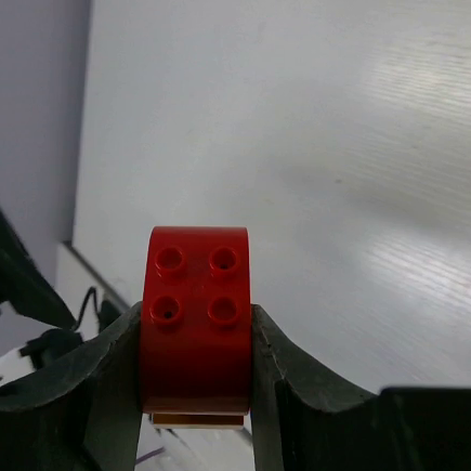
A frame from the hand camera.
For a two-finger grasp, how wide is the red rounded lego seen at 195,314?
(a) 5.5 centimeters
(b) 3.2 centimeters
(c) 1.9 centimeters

b

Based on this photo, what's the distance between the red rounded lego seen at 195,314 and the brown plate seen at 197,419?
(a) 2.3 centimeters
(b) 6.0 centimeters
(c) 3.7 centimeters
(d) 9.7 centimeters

c

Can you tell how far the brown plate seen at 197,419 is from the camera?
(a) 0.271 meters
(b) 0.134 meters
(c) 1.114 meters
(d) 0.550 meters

b

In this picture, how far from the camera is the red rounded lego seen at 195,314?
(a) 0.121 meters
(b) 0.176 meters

a

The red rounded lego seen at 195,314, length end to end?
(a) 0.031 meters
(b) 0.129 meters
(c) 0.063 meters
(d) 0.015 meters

c

